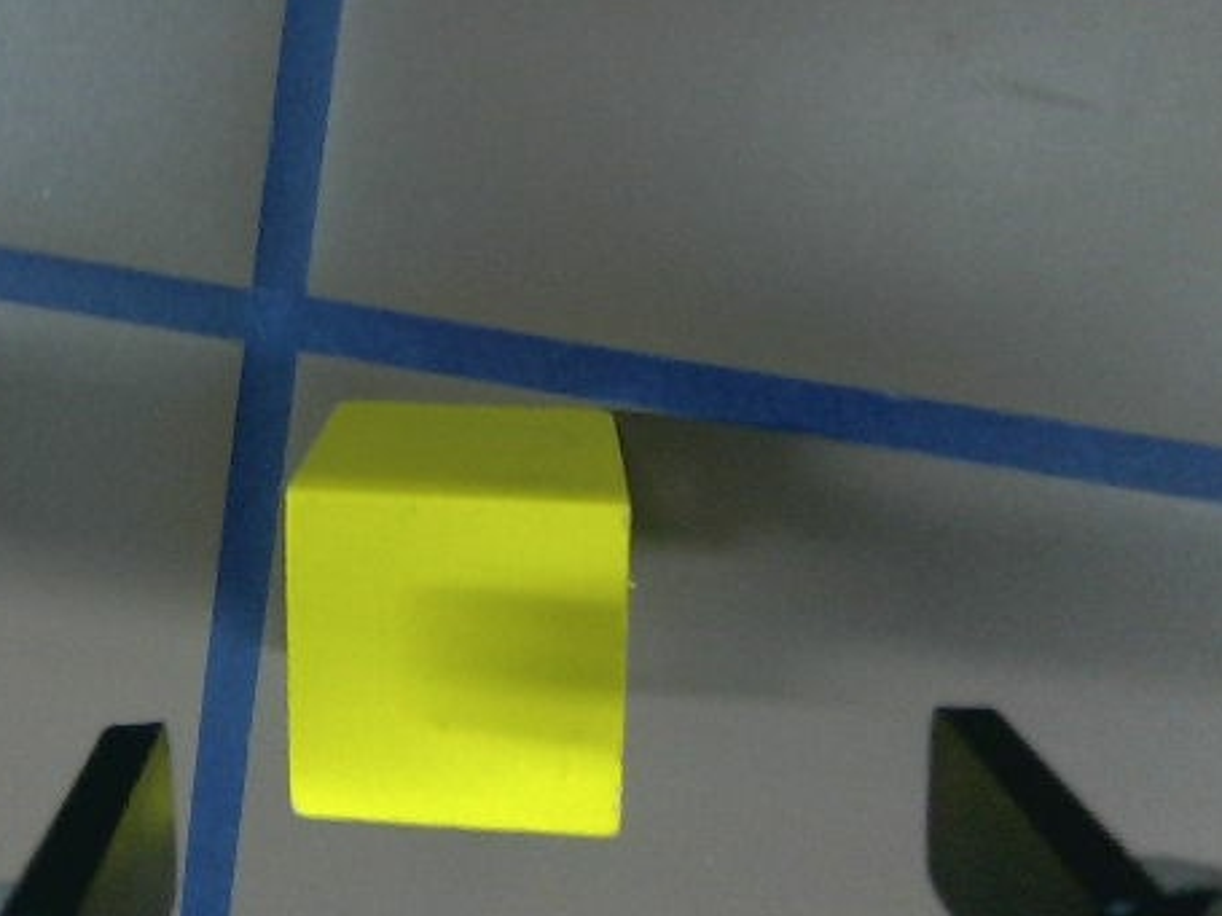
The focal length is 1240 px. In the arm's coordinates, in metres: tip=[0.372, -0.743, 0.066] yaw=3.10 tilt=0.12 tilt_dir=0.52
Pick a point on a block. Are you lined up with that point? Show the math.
Block: pixel (457, 533)
Going straight down, the gripper lands at: (543, 707)
Error right in the picture ≈ -0.012 m
Error up in the picture ≈ 0.025 m
Picture right, in the arm's axes = (cos(yaw), sin(yaw)) = (cos(3.10), sin(3.10)) = (-0.999, 0.042)
Picture up, in the arm's axes = (-sin(yaw), cos(yaw)) = (-0.042, -0.999)
Move = error right · picture right + error up · picture up = -0.012 · (-0.999, 0.042) + 0.025 · (-0.042, -0.999) = (0.011, -0.025) m
New position = tip + move = (0.372, -0.743) + (0.011, -0.025) = (0.383, -0.768) m
Distance to move = √(0.011² + (-0.025)²) = 0.027 m
Lined up (within 0.02 m)? 0.027 ≥ 0.02, so no
